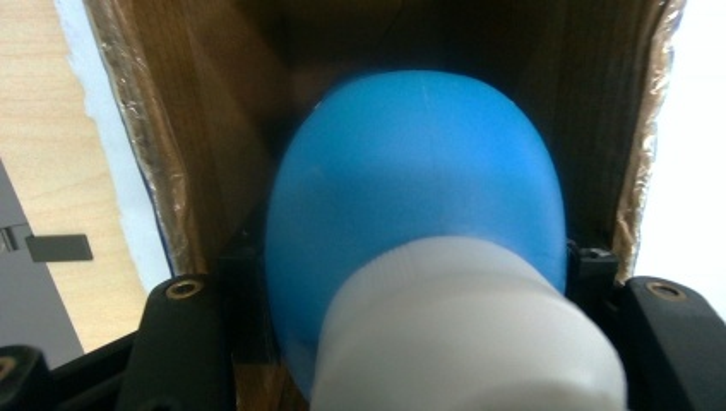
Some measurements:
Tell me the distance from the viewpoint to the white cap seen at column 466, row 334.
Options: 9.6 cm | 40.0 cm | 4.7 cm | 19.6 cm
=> 4.7 cm
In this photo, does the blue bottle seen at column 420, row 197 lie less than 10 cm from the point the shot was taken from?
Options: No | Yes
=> Yes
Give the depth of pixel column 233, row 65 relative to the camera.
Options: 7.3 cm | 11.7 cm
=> 11.7 cm
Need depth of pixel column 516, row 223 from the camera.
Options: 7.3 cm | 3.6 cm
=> 7.3 cm
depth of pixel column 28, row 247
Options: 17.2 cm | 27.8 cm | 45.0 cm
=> 27.8 cm
